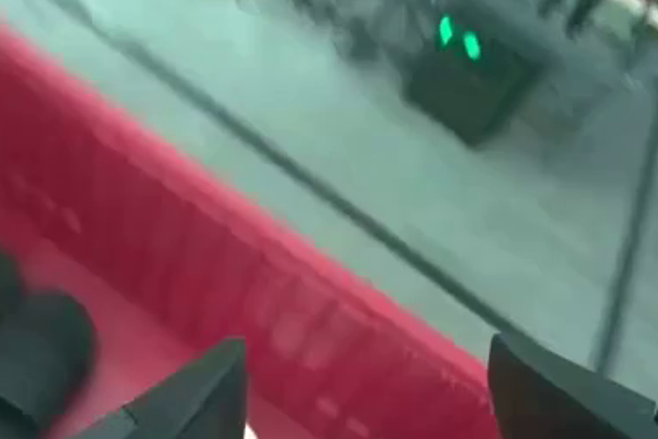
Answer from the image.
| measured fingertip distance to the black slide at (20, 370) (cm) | 41.2 |
